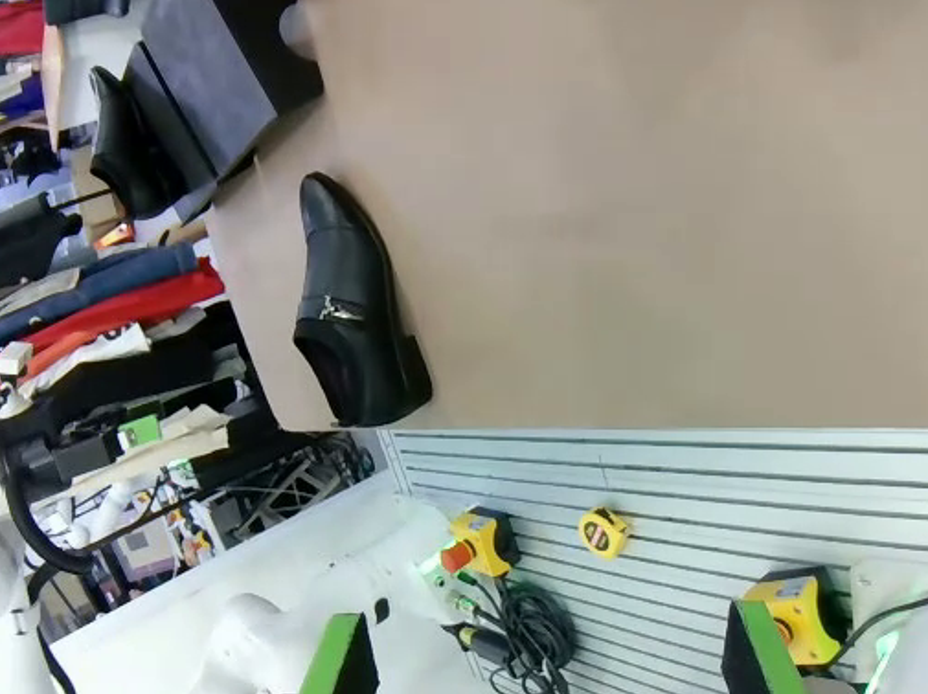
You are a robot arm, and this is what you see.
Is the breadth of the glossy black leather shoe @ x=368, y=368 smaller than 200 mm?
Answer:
yes
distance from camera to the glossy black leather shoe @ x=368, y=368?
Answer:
about 632 mm
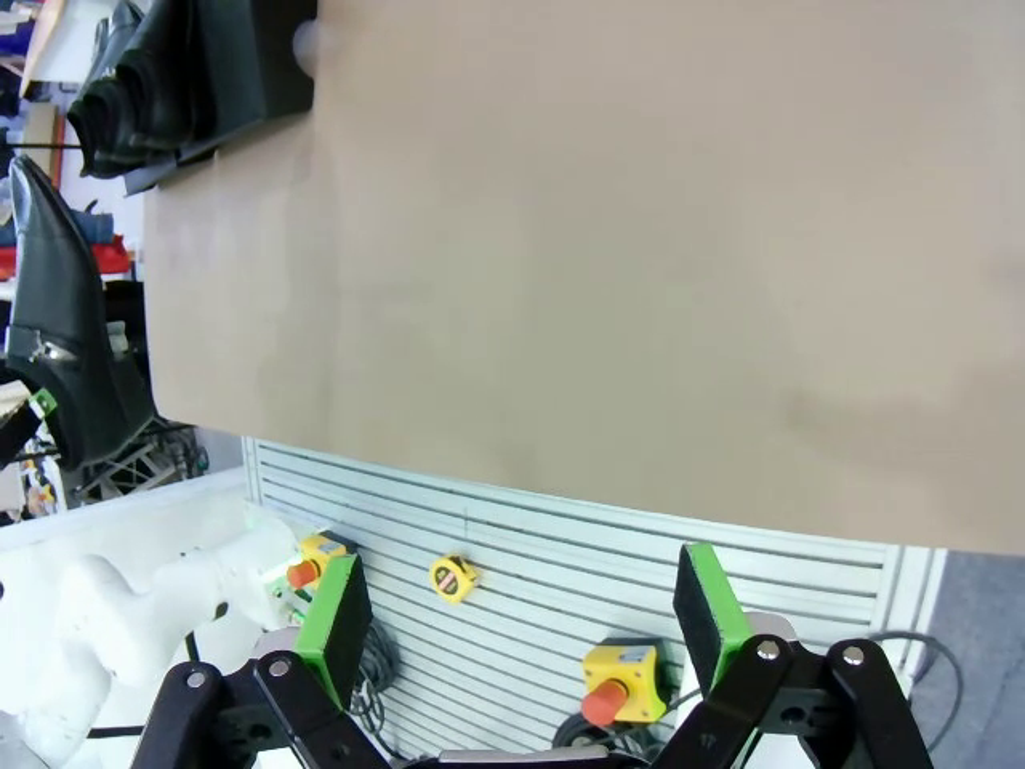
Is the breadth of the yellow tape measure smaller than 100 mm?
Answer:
yes
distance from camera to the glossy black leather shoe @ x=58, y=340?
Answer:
about 359 mm
